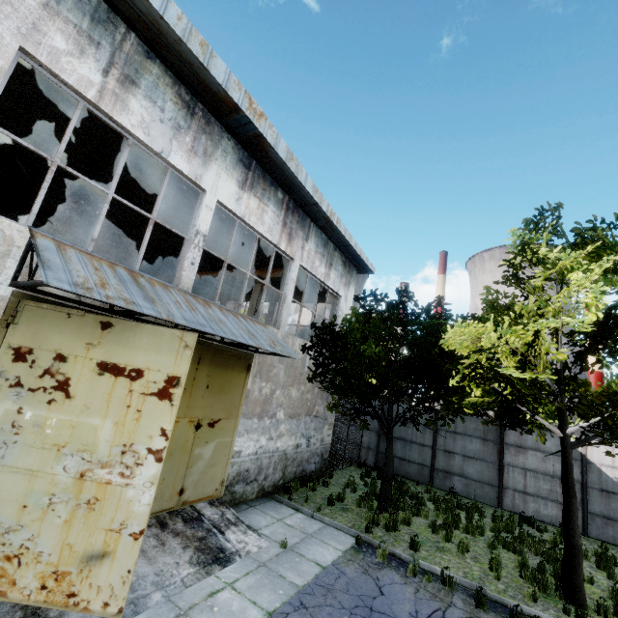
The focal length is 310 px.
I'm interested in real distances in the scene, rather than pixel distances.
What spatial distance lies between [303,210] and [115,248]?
48.5 feet

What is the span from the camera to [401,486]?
13367 mm

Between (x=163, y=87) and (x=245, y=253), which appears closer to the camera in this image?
(x=163, y=87)

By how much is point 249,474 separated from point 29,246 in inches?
317

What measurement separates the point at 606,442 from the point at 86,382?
1146 centimetres

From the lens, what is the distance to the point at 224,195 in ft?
27.2

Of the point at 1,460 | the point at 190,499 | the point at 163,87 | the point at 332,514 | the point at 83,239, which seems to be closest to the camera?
the point at 1,460

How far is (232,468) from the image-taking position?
8.87 meters

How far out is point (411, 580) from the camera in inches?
274

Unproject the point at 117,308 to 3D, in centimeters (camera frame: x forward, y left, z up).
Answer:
(609, 378, 1)

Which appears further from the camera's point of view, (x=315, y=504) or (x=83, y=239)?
(x=83, y=239)

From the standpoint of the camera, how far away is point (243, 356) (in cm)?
908

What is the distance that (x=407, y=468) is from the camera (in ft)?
52.8

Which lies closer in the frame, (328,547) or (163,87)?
(163,87)

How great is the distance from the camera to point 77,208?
39.3ft

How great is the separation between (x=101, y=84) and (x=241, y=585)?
31.8 feet

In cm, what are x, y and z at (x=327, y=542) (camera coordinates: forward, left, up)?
(798, -49, -602)

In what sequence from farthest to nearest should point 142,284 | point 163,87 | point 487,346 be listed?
point 487,346 → point 163,87 → point 142,284

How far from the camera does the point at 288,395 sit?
36.4 feet

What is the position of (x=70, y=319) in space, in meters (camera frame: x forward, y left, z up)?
(4.84, 3.74, -0.16)

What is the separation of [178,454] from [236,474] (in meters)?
2.39

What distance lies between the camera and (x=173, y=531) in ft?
21.7

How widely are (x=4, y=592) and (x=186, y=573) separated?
8.86 feet
